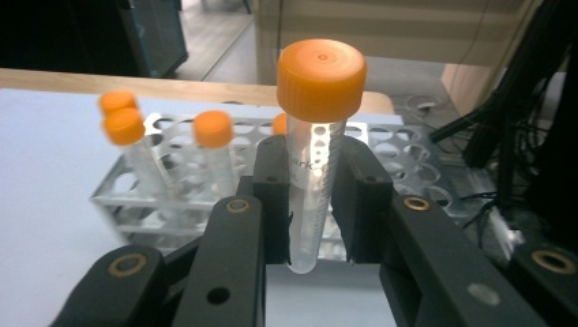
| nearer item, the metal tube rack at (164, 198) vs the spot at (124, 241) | metal tube rack at (164, 198) |
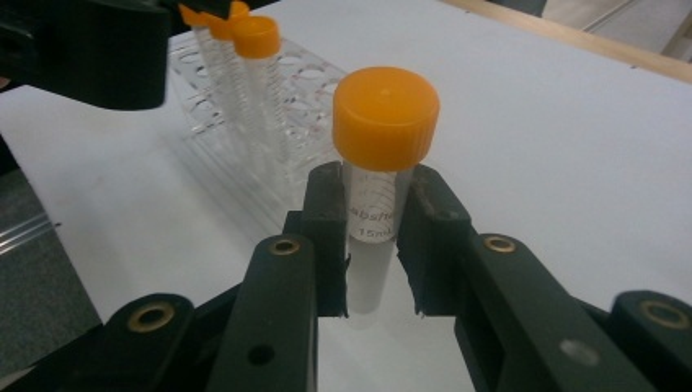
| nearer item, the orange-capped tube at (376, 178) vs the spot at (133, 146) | orange-capped tube at (376, 178) |
